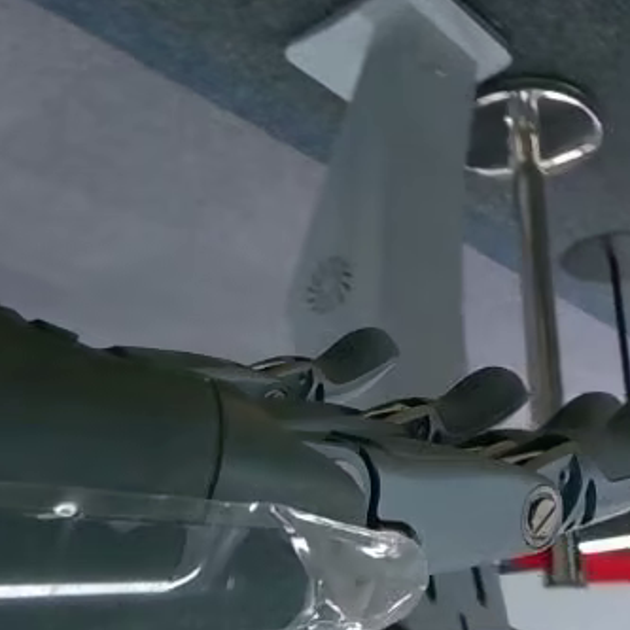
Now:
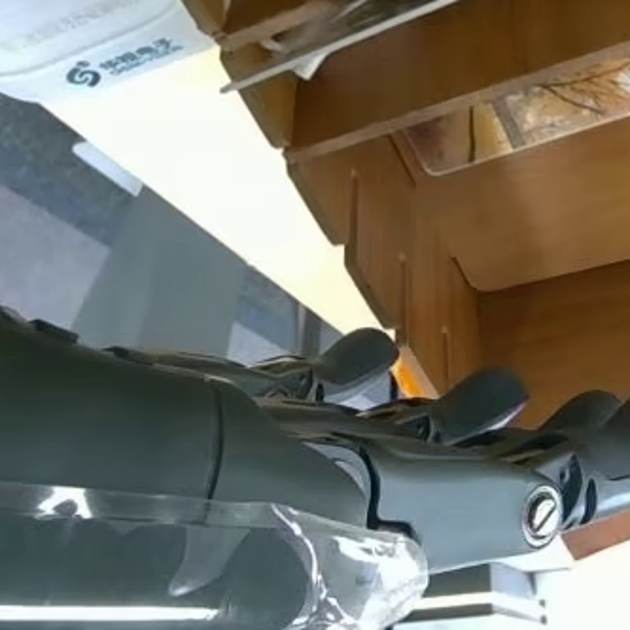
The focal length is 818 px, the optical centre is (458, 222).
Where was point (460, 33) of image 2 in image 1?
out of view
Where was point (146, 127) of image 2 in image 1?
out of view
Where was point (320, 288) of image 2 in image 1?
out of view
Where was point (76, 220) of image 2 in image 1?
[295, 138]
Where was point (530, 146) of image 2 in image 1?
out of view
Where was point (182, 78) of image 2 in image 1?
out of view
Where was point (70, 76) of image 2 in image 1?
out of view
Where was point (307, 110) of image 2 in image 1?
out of view
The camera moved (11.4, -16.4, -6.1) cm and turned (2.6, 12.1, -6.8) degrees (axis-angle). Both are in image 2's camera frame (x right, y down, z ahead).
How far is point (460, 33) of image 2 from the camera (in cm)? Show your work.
In image 1: out of view, so can't triangulate
Depth ≈ 16.0 cm
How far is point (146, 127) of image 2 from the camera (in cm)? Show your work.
In image 1: out of view, so can't triangulate
Depth ≈ 29.8 cm
